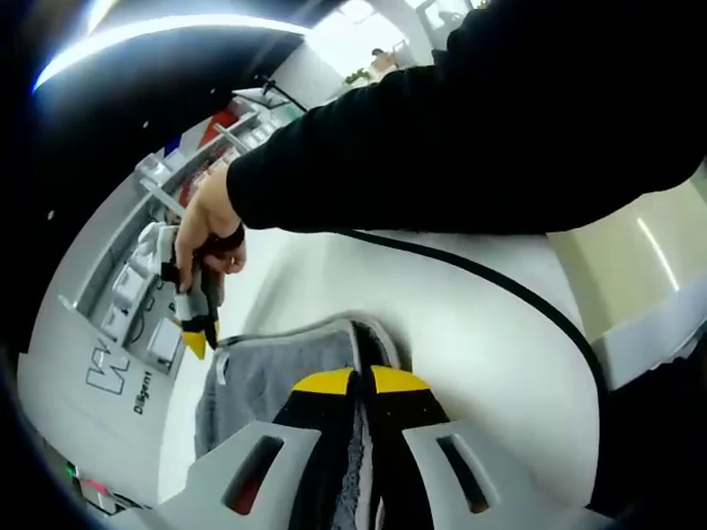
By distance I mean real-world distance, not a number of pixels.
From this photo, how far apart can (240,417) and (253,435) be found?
18.2 cm

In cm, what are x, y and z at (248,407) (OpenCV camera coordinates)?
(-10.4, 13.8, 17.4)

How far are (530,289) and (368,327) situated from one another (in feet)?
0.313

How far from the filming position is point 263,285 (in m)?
0.366

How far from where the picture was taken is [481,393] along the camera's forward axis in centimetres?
8.3

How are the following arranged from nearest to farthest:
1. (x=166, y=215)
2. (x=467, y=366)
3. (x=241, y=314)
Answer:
(x=467, y=366) < (x=241, y=314) < (x=166, y=215)

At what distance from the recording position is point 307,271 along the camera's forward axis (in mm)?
275

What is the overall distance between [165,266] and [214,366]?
0.169 m

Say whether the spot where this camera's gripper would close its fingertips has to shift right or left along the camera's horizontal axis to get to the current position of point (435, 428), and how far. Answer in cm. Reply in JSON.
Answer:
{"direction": "right", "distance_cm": 2.7}

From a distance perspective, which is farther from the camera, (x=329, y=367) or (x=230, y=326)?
(x=230, y=326)

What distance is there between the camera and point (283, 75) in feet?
13.398

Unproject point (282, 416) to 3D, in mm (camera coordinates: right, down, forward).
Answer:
(-26, 52, 65)

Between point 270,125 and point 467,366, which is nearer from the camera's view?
point 467,366

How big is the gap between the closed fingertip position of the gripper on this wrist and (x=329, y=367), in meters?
0.027

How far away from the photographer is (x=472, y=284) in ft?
0.393

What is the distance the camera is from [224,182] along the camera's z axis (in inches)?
7.37

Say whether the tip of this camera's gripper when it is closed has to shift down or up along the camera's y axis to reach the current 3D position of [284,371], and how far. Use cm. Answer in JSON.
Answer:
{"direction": "down", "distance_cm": 3.4}

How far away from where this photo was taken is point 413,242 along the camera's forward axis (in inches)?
6.85

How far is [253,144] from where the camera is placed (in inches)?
125.06

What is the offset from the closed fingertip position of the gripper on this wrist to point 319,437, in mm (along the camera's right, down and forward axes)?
(-9, 2, -69)

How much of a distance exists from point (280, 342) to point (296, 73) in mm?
6103

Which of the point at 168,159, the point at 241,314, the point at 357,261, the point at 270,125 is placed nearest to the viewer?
the point at 357,261

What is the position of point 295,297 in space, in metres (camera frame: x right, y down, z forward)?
(-0.070, 0.038, 0.258)

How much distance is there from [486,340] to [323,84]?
5875mm

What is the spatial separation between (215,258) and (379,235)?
210mm

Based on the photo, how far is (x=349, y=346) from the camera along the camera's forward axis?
5.47 inches

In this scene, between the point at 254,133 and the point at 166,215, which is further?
the point at 254,133
